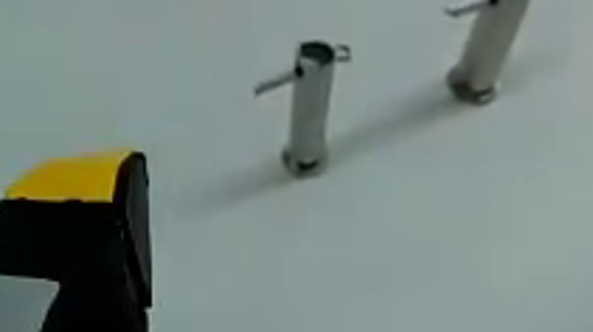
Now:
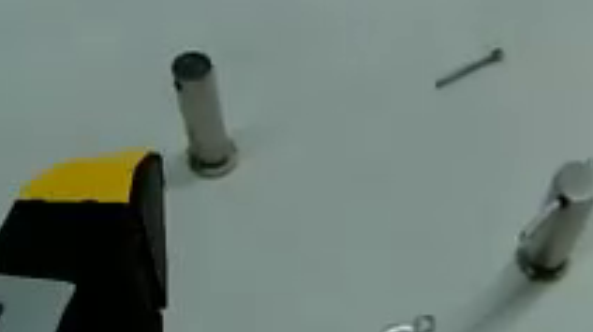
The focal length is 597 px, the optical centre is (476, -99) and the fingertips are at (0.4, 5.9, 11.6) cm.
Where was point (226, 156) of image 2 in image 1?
out of view
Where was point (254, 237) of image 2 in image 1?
[218, 8]
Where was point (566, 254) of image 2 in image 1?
[493, 80]
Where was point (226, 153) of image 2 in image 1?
out of view
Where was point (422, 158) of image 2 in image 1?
out of view
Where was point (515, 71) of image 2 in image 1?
out of view
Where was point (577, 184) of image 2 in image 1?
out of view
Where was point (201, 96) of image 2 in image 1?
out of view
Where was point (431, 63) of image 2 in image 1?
out of view
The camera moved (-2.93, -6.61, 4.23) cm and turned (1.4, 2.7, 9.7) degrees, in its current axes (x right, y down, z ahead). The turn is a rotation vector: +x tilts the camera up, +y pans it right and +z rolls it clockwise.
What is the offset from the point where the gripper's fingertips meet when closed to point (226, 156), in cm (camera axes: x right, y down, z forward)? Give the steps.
Match in image 1: out of view, so can't triangulate
Estimated depth ~ 24.8 cm
Right of the camera ~ -12.0 cm
Down from the camera ~ 12.2 cm
From the fingertips = (right, down, depth) - fingertips = (-12.0, 12.2, 24.8) - (0.4, 5.9, 11.6) = (-12.4, 6.3, 13.2) cm
Is that point where the fingertips would close? no
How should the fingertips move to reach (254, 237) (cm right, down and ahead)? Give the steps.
Match in image 1: (218, 8)
Lens distortion: too large to triangulate
Estimated depth ~ 22.1 cm
Right of the camera ~ -9.9 cm
Down from the camera ~ 14.9 cm
From the fingertips = (right, down, depth) - fingertips = (-9.9, 14.9, 22.1) - (0.4, 5.9, 11.6) = (-10.3, 9.0, 10.5) cm
Is that point where the fingertips would close? no
